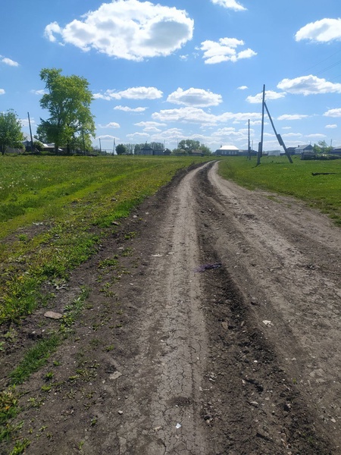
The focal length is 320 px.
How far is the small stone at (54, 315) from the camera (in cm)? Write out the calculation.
Edges: (44, 313), (62, 317)
Real size ≈ 26.6 cm
Size in pixels = √((62 − 44)² + (317 − 313)²) = 18 px
Distance = focal length × real size ÷ size in pixels = 320 × 26.6 ÷ 18 = 472.9 cm
